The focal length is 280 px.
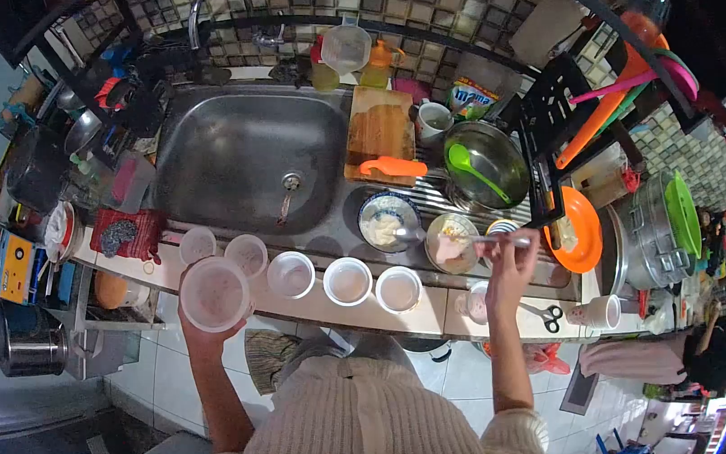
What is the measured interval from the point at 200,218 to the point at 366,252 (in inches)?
17.56

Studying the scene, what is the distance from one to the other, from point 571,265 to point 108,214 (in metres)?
1.137

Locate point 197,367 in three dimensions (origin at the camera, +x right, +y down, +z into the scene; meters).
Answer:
(-0.192, 0.162, 0.252)

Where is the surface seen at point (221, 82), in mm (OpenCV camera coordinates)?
(-373, -404, 611)

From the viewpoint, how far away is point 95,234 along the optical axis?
423 mm

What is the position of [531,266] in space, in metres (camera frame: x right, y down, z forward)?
(0.217, 0.046, 0.306)

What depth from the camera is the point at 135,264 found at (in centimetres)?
44.6

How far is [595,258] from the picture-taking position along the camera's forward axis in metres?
0.532

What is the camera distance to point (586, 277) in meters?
0.541

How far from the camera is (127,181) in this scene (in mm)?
445

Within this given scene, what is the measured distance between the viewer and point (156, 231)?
1.561ft

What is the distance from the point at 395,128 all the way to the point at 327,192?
246mm

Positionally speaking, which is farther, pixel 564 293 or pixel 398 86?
pixel 398 86

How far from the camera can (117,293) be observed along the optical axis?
92.9 centimetres

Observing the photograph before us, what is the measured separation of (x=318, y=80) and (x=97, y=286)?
1330 mm

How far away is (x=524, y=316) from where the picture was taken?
19.45 inches

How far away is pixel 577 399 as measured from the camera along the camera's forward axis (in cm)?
122.0

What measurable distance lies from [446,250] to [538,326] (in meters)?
0.281

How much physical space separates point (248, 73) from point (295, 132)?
0.216 metres
